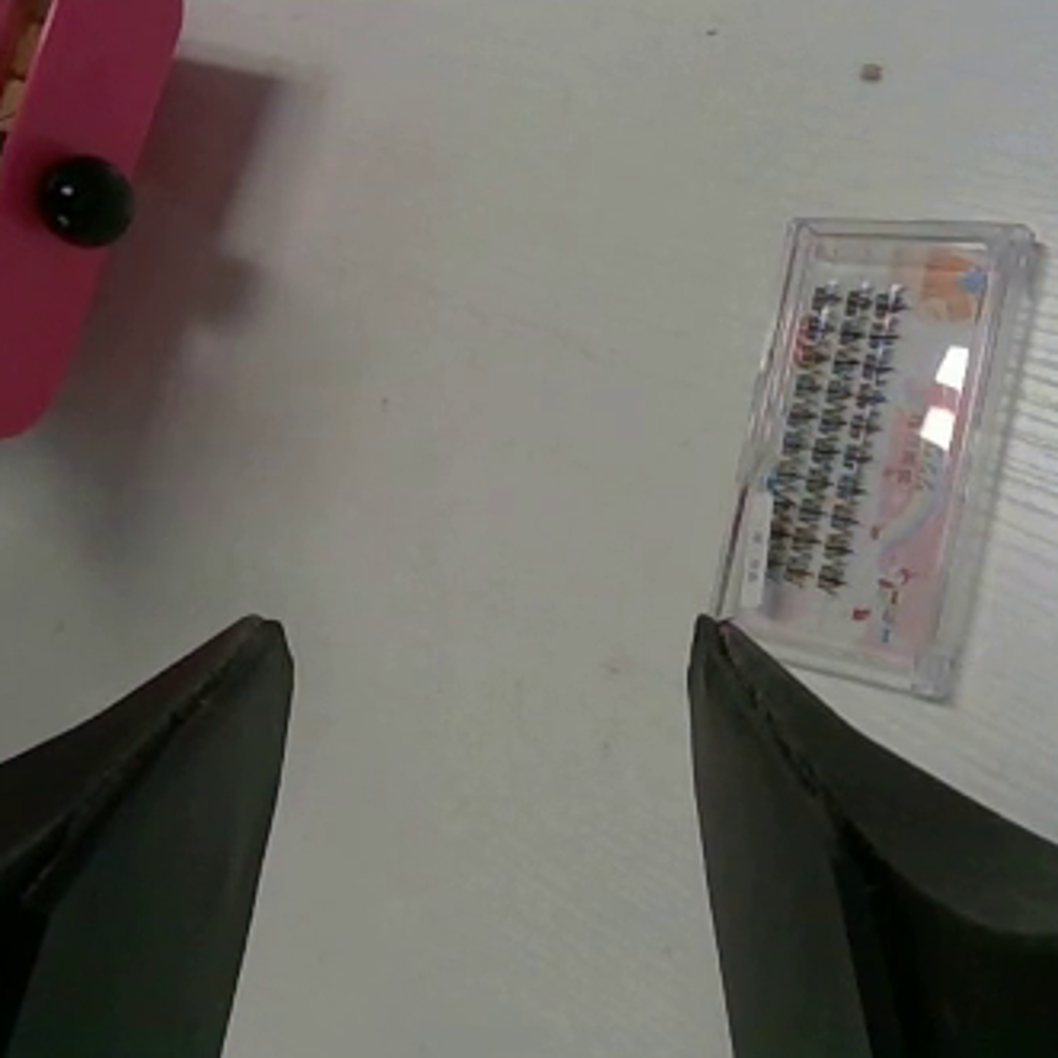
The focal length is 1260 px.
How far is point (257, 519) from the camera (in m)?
0.457
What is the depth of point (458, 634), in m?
0.397
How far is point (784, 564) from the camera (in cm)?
33.7
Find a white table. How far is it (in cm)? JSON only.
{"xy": [477, 43], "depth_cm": 43.0}
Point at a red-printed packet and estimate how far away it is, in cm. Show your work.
Pixel: (874, 452)
Endpoints: (827, 670), (922, 223)
Size in pixels = sqrt((922 - 827)^2 + (670 - 223)^2) = 457 px
Real size: about 12.0 cm
Depth = focal length * real size / size in pixels = 1260 * 12.0 / 457 = 33.1 cm
